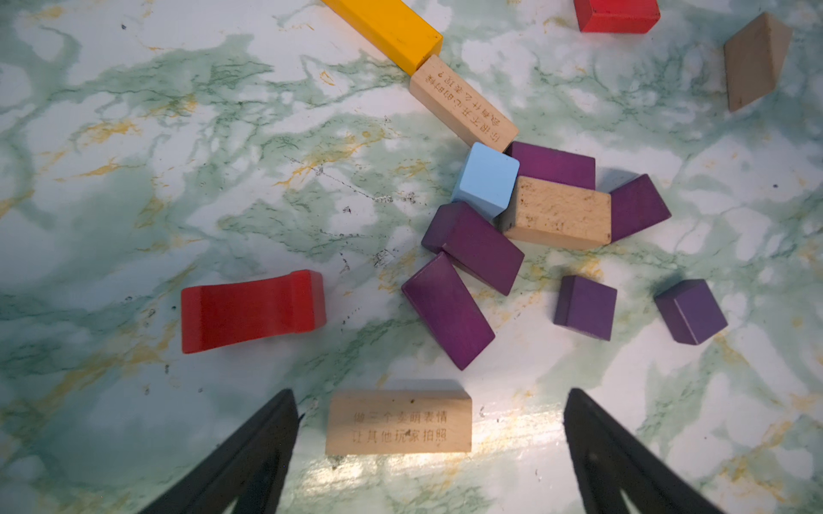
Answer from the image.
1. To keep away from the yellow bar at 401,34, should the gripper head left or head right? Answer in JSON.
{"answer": "right"}
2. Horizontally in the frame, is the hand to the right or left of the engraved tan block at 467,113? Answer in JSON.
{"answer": "left"}
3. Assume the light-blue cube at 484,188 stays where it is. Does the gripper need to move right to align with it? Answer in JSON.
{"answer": true}
